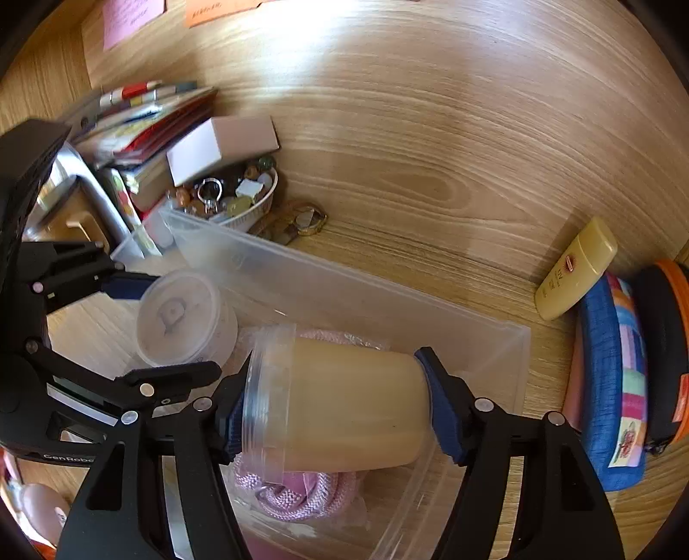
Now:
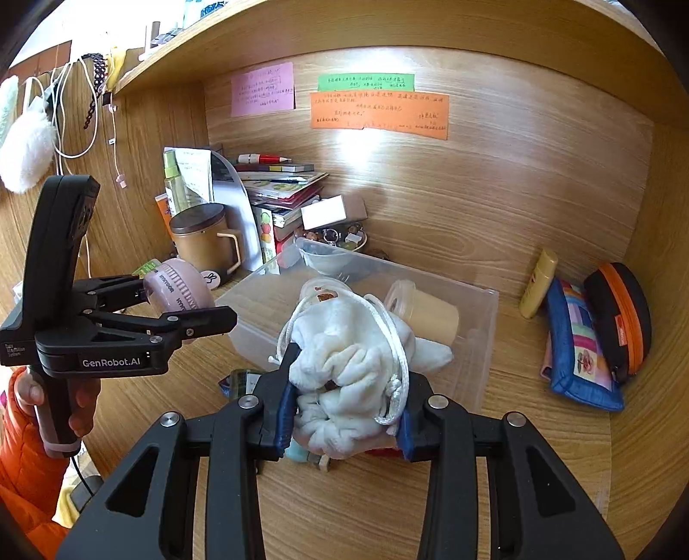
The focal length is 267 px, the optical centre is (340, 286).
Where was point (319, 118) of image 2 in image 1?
[196, 11]
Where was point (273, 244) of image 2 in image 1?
[137, 218]
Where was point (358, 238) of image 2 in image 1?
[258, 188]
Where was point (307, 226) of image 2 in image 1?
[176, 181]
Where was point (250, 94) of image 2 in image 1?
[120, 16]
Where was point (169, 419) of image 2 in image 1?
on the gripper
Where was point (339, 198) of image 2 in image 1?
[209, 125]
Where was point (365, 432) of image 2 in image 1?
moved
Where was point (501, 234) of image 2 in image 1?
[522, 178]
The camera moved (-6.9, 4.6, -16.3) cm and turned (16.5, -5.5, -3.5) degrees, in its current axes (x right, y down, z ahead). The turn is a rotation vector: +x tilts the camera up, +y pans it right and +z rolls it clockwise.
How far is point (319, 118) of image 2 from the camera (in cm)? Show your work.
In image 1: (196, 11)
Lens distortion: too large to triangulate
Estimated depth ≈ 35.0 cm
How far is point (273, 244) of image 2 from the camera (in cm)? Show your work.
In image 1: (137, 218)
Lens distortion: too large to triangulate
Estimated depth ≈ 38.0 cm
